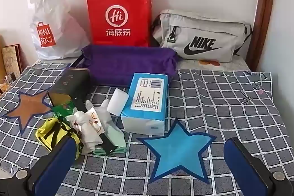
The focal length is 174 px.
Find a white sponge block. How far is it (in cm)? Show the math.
Location: (118, 103)
Edges: (111, 114), (123, 91)
Size in pixels = sqrt((123 - 111)**2 + (114 - 91)**2) = 26 px
Real size ~ 5.4 cm
Distance = focal length * real size / size in pixels = 174 * 5.4 / 26 = 36.1 cm
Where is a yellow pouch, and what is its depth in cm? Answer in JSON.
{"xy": [53, 132], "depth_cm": 31.3}
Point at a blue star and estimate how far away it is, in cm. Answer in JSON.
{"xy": [179, 149], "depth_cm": 33.6}
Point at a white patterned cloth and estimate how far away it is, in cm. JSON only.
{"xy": [90, 121], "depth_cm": 35.0}
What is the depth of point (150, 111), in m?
0.353
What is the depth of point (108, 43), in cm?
65.9
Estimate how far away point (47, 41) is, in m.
0.567
